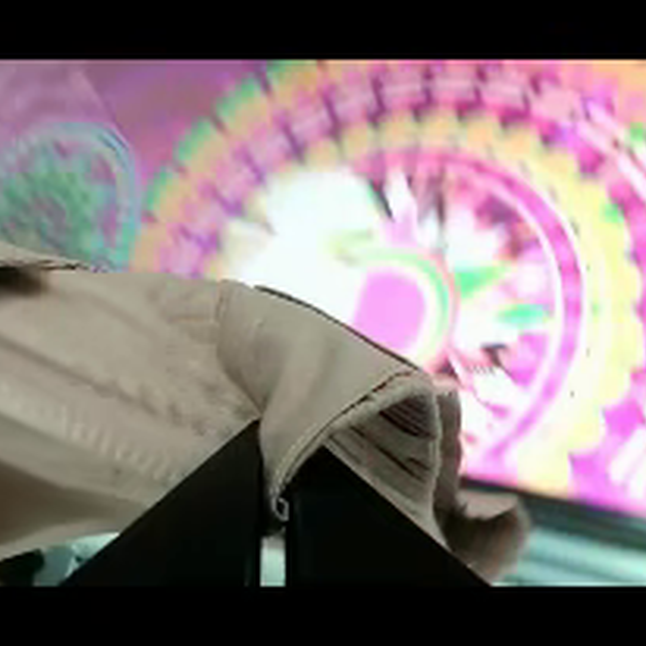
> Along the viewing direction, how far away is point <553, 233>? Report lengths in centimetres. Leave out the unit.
53.3
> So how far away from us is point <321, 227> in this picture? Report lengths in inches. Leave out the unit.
23.6
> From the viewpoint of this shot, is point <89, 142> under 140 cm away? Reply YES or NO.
YES.
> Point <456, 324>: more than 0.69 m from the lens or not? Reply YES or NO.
NO.
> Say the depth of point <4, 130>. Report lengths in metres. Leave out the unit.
0.724
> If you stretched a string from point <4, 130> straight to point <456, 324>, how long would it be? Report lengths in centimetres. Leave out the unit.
49.8
